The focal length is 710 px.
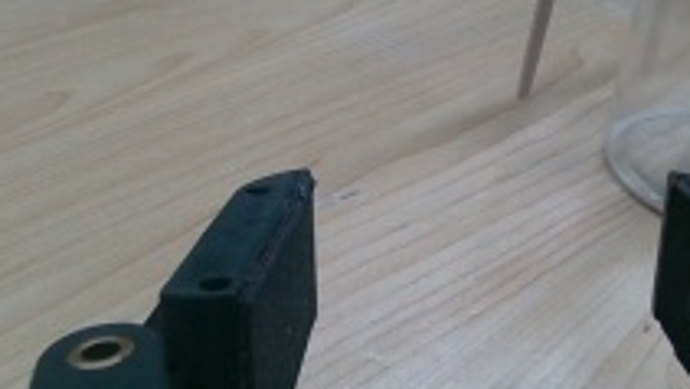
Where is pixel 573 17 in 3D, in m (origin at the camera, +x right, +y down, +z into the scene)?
(0.108, -0.083, 0.324)

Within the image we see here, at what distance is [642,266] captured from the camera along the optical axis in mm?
196

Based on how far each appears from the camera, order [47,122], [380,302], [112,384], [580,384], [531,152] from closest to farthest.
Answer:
[112,384], [580,384], [380,302], [531,152], [47,122]

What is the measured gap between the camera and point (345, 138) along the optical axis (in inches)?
9.81

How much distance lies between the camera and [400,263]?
200mm

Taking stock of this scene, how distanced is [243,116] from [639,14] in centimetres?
13.9

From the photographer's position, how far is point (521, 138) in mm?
247

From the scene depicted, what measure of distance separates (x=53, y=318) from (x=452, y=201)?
0.116 m

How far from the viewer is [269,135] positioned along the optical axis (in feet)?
0.824

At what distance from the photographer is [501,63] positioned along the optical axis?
11.39 inches

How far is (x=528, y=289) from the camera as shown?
0.627ft

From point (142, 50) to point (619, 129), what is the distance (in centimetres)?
19.4

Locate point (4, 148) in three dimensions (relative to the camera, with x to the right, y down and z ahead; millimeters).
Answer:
(-112, -15, 249)

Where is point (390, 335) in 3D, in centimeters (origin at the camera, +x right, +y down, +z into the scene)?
(1.2, 3.6, 18.0)

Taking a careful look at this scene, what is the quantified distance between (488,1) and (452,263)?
18.2 centimetres

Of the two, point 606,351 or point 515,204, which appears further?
point 515,204

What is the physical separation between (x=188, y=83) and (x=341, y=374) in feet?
0.493

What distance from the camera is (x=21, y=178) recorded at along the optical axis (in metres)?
0.236

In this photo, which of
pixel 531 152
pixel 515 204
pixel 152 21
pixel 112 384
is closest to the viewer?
pixel 112 384

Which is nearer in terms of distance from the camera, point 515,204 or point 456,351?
point 456,351

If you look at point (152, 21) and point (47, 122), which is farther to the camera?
point (152, 21)

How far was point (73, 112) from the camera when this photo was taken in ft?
0.872

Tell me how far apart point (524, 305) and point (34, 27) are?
0.807 feet
